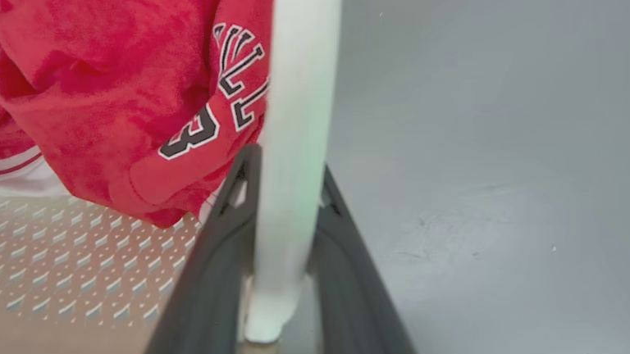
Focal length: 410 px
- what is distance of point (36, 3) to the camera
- 0.154 m
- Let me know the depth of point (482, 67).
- 0.292 m
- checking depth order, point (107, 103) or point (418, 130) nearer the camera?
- point (107, 103)
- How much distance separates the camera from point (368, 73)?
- 0.299 m
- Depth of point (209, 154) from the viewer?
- 0.173 m
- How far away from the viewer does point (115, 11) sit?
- 0.161 m
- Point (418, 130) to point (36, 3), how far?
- 0.252 m
